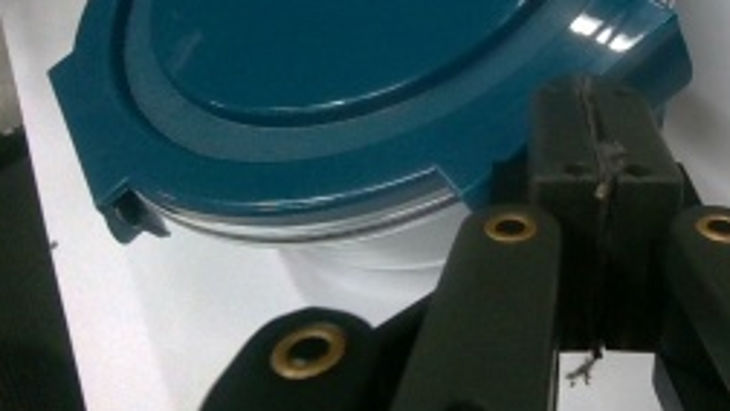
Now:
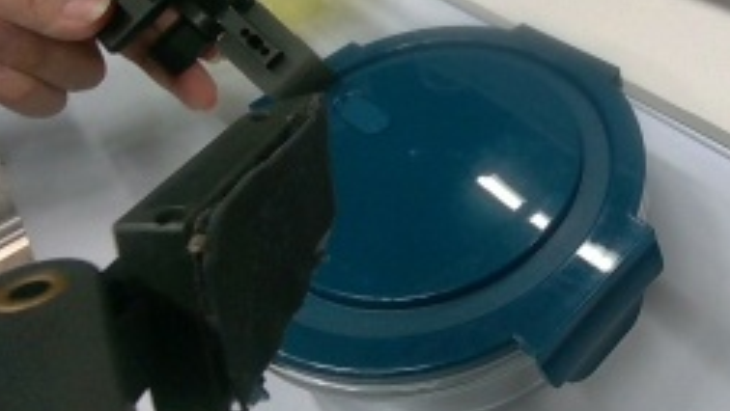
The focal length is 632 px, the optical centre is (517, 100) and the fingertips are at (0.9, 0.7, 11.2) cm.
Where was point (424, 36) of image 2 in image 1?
out of view
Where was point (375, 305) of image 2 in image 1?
[280, 120]
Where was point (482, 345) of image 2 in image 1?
[404, 172]
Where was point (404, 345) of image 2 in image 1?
[306, 171]
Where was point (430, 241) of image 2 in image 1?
[358, 31]
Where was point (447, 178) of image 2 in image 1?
out of view
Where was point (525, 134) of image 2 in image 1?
out of view
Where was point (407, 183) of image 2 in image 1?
out of view
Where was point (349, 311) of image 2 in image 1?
[247, 130]
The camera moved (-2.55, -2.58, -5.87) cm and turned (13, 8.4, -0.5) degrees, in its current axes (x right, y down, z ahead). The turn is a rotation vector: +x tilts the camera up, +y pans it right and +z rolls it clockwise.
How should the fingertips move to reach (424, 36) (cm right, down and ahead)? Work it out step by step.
In image 1: out of view, so can't triangulate
Depth ≈ 25.5 cm
Right of the camera = (x - centre x) · depth / focal length = (424 - 517) · 25.5 / 632 = -3.8 cm
Down from the camera = (y - centre y) · depth / focal length = (36 - 100) · 25.5 / 632 = -2.6 cm
From the fingertips = (right, down, depth) - fingertips = (-3.8, -2.6, 25.5) - (0.9, 0.7, 11.2) = (-4.7, -3.3, 14.3) cm
Between the fingers? no
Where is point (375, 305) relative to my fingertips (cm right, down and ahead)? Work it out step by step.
In image 1: (280, 120)
Lens distortion: small
Corrected for the turn = (280, 120) rotated by (-13, -8.4, 0.5) degrees = (155, 271)
Parallax in x = 155 - 375 = -220 px
Pixels from centre = 155 - 517 = -362 px
Depth = (focal length · move right - pixels from centre · move ahead) / parallax = (632 · (-2.55) - (-362) · (-5.87)) / (-220) = (-1611.6 - 2124.94) / (-220) = -3736.54 / (-220) = 17.0 cm
Right of the camera = (x - centre x) · depth / focal length = (375 - 517) · 17.0 / 632 = -3.8 cm
Down from the camera = (y - centre y) · depth / focal length = (305 - 100) · 17.0 / 632 = 5.5 cm
From the fingertips = (right, down, depth) - fingertips = (-3.8, 5.5, 17.0) - (0.9, 0.7, 11.2) = (-4.7, 4.8, 5.8) cm
Between the fingers? no
